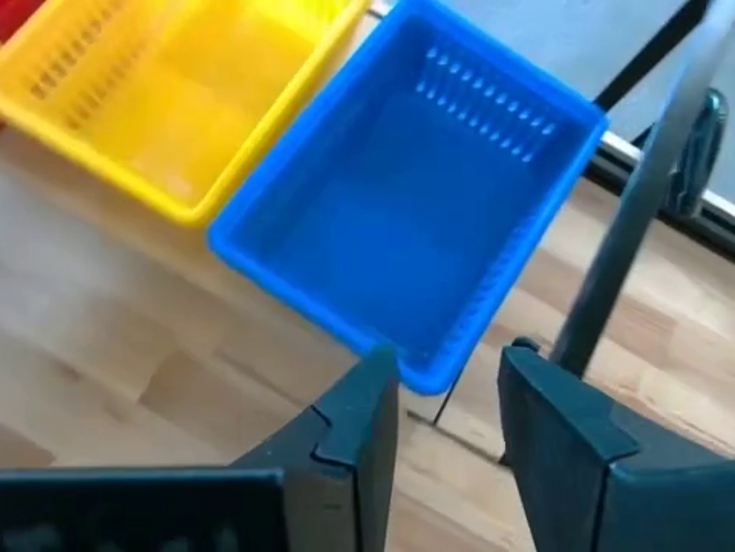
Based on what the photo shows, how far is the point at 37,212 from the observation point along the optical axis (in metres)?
0.320

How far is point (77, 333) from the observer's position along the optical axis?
304 millimetres

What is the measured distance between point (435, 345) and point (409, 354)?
0.017 metres

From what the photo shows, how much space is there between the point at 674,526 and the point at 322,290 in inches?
9.35

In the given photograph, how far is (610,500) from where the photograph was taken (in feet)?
0.190

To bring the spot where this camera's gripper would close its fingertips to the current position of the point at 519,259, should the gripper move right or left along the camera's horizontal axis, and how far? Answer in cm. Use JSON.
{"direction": "right", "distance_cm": 5.3}

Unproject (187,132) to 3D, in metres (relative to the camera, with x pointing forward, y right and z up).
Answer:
(0.289, -0.102, 0.081)

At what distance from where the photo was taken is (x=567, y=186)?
0.238 m

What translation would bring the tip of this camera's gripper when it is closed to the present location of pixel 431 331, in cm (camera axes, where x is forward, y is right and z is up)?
(16.5, 1.7, -1.2)

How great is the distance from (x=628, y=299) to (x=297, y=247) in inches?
8.84

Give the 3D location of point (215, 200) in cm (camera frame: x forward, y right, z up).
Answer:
(21.6, -6.4, 3.2)

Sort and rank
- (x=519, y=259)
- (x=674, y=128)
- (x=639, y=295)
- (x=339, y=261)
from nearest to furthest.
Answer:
(x=674, y=128)
(x=519, y=259)
(x=339, y=261)
(x=639, y=295)

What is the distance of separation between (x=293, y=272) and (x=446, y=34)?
5.79 inches

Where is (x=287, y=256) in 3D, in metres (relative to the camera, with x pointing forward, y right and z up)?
(0.279, -0.044, 0.011)

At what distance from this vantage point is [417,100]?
0.290 metres

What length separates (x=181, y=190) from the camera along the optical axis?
0.926ft

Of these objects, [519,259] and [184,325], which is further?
[184,325]

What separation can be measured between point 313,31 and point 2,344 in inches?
10.12

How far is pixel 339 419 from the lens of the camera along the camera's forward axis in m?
0.070

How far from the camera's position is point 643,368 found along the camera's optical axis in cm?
31.8

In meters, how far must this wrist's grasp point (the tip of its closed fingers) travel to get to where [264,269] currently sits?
0.120

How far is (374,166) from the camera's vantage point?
291 millimetres

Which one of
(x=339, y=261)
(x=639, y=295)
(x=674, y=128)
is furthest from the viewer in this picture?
(x=639, y=295)

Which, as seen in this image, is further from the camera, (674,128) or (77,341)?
(77,341)

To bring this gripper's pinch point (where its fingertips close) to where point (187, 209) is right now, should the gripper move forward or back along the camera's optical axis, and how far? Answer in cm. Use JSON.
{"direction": "forward", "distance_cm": 10.4}

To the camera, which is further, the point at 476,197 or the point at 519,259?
the point at 476,197

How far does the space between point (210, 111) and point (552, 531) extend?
282 millimetres
